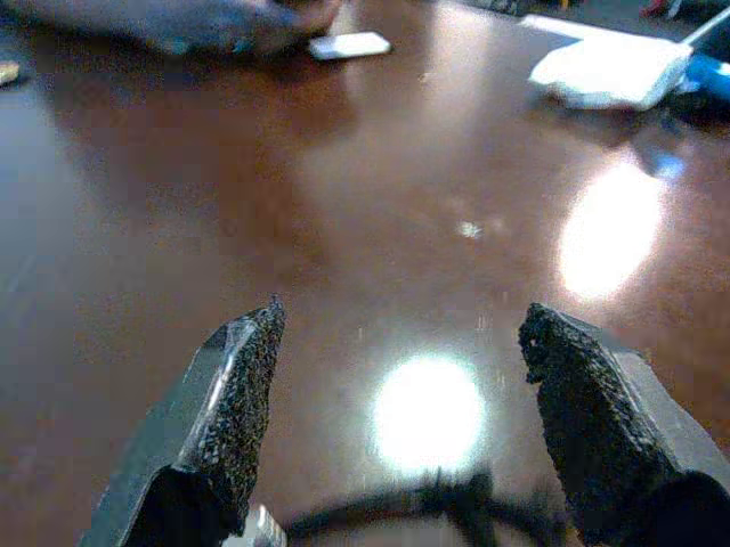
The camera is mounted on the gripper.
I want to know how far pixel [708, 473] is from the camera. I'd say 0.062 m.
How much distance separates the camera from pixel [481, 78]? It's about 0.434 m away.
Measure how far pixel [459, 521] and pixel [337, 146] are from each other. Roughly 0.244 m in a straight line.
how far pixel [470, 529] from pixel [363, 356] Just about 0.067 m.
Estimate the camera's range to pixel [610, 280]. Roughly 0.206 m from the viewpoint.
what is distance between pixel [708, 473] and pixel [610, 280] I'd say 0.158 m.
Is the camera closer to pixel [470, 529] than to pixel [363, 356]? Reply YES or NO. YES.
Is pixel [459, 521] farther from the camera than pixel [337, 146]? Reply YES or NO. NO.
